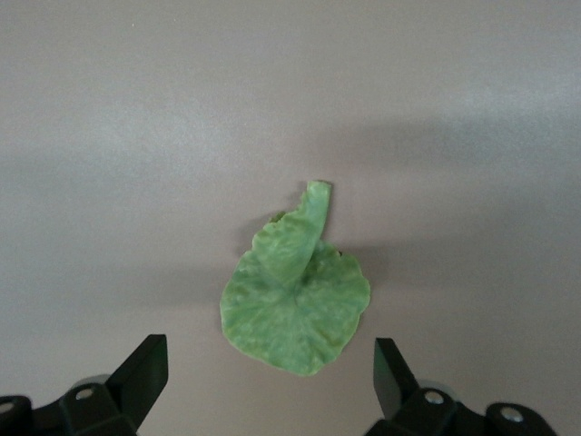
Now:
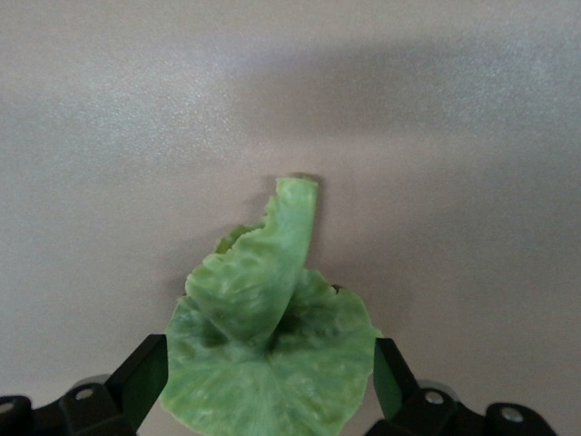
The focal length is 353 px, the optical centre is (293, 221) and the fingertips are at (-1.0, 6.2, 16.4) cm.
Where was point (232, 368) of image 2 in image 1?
[271, 307]
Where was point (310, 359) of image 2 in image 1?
[322, 303]
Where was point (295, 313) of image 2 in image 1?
[313, 269]
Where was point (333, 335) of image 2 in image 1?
[338, 284]
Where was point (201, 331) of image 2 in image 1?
[253, 280]
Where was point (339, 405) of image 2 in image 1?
[340, 334]
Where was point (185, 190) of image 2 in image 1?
[250, 188]
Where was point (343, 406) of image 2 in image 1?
[343, 335]
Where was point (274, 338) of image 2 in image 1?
[300, 286]
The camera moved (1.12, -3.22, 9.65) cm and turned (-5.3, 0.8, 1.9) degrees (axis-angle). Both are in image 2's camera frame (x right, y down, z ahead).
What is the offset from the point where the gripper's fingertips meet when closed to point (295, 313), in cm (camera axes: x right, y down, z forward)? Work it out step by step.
Same point in image 1: (313, 269)
Lens distortion: small
Corrected for the turn = (313, 269) rotated by (5.3, -0.8, -1.9) degrees = (309, 235)
Parallax in y = 235 - 313 = -78 px
Pixels from centre = 235 - 221 = 14 px
Depth = (focal length * move down - pixels from centre * move ahead) / parallax = (353 * (-3.22) - 14 * 9.65) / (-78) = (-1136.66 - 135.1) / (-78) = -1271.76 / (-78) = 16.3 cm
Right of the camera = (x - centre x) * depth / focal length = (295 - 293) * 16.3 / 353 = 0.1 cm
Down from the camera = (y - centre y) * depth / focal length = (313 - 221) * 16.3 / 353 = 4.2 cm
Offset = (right, down, depth) - fingertips = (0.1, 4.2, 16.3) - (-1.0, 6.2, 16.4) = (1.1, -2.0, -0.1) cm
Between the fingers? no
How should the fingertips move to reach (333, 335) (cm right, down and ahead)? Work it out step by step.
Same point in image 1: (338, 284)
Lens distortion: small
Corrected for the turn = (338, 284) rotated by (5.3, -0.8, -1.9) degrees = (334, 249)
Parallax in y = 249 - 335 = -86 px
Pixels from centre = 249 - 221 = 28 px
Depth = (focal length * move down - pixels from centre * move ahead) / parallax = (353 * (-3.22) - 28 * 9.65) / (-86) = (-1136.66 - 270.2) / (-86) = -1406.86 / (-86) = 16.4 cm
Right of the camera = (x - centre x) * depth / focal length = (333 - 293) * 16.4 / 353 = 1.9 cm
Down from the camera = (y - centre y) * depth / focal length = (335 - 221) * 16.4 / 353 = 5.3 cm
Offset = (right, down, depth) - fingertips = (1.9, 5.3, 16.4) - (-1.0, 6.2, 16.4) = (2.9, -0.9, 0.0) cm
Between the fingers? maybe
